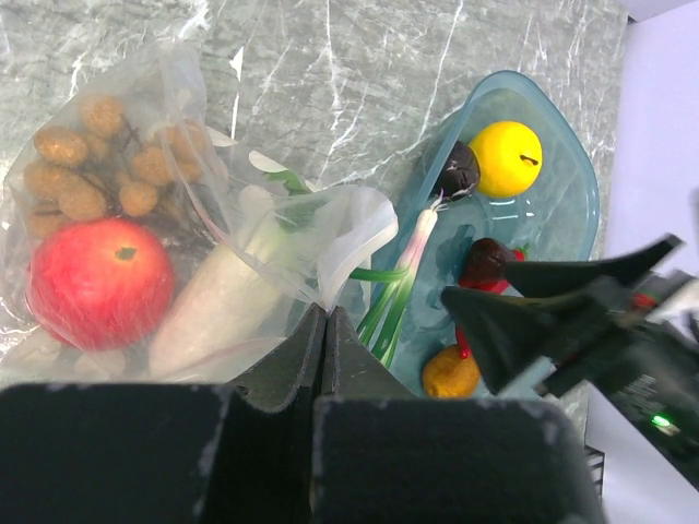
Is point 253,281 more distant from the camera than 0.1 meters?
yes
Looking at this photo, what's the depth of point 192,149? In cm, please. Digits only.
30.1
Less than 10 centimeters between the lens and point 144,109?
no
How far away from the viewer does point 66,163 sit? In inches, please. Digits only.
10.2
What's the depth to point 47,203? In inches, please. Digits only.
10.1
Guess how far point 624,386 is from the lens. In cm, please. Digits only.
23.6
